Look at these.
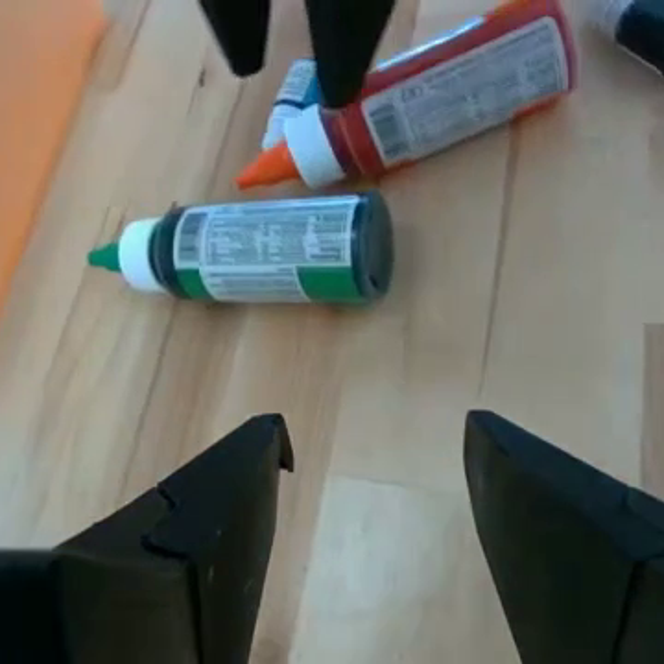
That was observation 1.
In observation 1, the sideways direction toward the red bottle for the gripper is right.
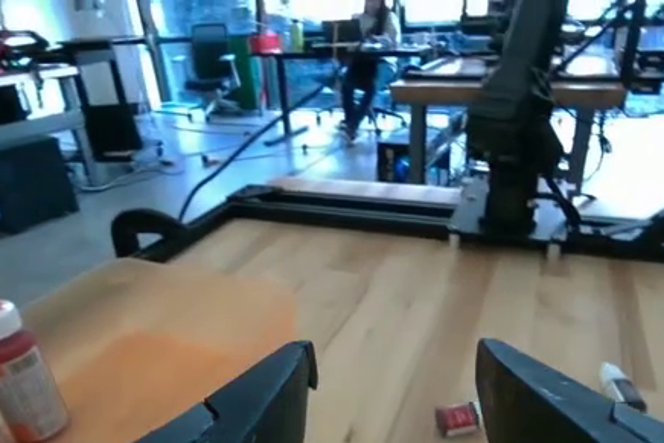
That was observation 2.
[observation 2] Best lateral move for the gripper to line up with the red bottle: left.
